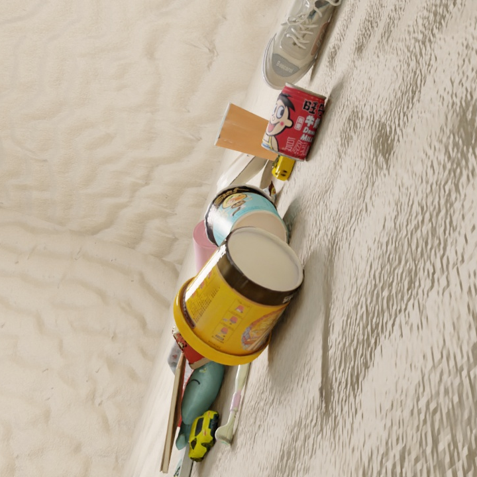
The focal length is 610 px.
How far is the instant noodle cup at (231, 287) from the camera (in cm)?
66.6
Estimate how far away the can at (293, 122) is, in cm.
84.1
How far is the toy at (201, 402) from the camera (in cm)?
92.3
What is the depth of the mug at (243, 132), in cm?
105.5
